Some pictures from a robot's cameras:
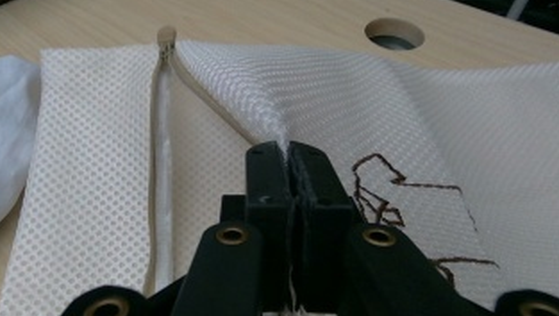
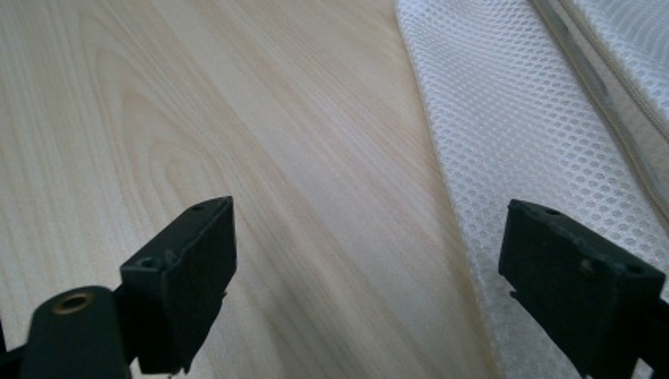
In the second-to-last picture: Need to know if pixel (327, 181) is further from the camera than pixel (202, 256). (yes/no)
Yes.
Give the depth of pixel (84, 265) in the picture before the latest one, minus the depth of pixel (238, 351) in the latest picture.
2.4 inches.
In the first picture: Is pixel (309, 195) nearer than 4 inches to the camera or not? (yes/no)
Yes.
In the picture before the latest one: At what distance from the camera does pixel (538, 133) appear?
Approximately 10.3 inches.
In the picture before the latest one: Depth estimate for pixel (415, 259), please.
Approximately 2.6 inches.
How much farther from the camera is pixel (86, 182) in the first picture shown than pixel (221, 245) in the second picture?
3.9 inches.
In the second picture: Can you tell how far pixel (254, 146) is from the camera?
Approximately 5.8 inches.
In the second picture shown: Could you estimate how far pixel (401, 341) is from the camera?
Approximately 4.2 inches.
